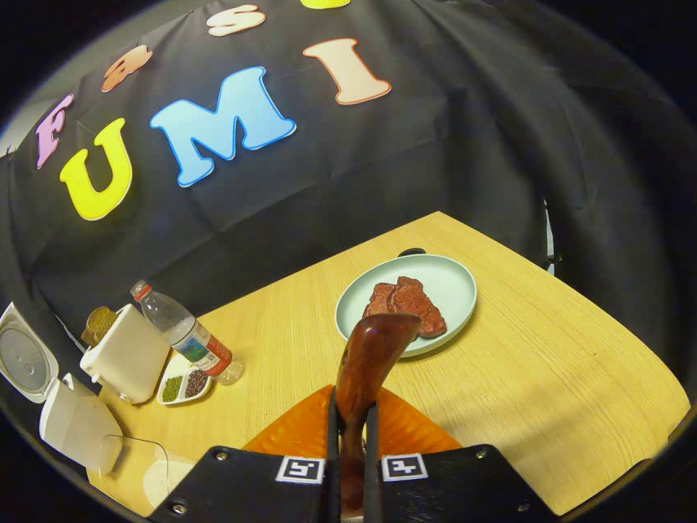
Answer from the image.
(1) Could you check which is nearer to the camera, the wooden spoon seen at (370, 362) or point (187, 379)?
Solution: The wooden spoon seen at (370, 362)
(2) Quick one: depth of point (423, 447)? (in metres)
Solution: 0.071 m
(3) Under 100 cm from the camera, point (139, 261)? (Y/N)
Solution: Y
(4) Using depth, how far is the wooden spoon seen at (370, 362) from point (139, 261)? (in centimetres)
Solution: 83.4 cm
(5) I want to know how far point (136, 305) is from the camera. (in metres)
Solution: 0.661 m
